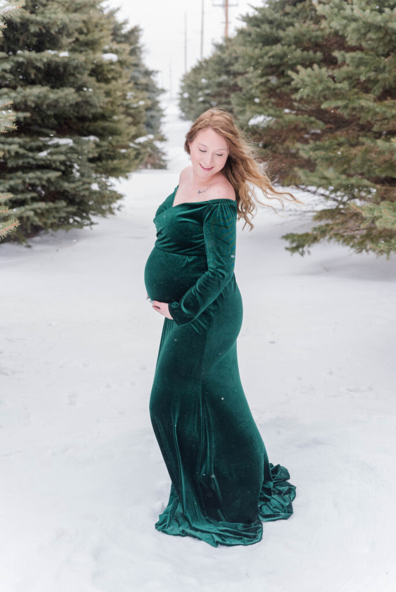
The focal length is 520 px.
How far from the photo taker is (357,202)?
1111 cm

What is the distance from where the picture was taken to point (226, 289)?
2.71 metres

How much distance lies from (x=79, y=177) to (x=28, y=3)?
324cm

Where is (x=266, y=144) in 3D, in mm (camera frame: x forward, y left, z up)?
(11016, -1455, 3238)

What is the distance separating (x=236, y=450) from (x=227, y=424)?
167 millimetres

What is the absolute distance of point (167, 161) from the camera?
103 ft

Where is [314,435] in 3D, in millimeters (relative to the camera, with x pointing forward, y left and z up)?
(3863, -871, -1044)

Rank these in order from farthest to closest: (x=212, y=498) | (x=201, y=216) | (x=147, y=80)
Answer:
(x=147, y=80) > (x=212, y=498) > (x=201, y=216)

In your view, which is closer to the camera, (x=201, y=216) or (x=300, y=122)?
(x=201, y=216)

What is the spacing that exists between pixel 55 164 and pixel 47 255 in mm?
1884

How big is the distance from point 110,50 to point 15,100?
6042 mm

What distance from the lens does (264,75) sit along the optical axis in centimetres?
1070

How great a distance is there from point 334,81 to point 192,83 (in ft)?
58.7

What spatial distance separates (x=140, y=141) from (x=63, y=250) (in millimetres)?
9385

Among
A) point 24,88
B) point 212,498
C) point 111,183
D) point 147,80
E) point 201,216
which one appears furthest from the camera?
point 147,80

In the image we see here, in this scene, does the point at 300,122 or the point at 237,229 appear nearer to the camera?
the point at 300,122

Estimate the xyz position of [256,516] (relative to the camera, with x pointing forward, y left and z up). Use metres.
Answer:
(2.99, -0.34, -1.28)

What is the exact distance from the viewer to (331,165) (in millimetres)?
8820

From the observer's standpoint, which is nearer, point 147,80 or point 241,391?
point 241,391

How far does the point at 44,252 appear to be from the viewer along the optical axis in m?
11.0

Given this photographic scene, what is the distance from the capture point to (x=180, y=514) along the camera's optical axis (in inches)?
118

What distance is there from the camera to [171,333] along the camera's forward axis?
281cm

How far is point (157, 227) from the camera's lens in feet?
9.07
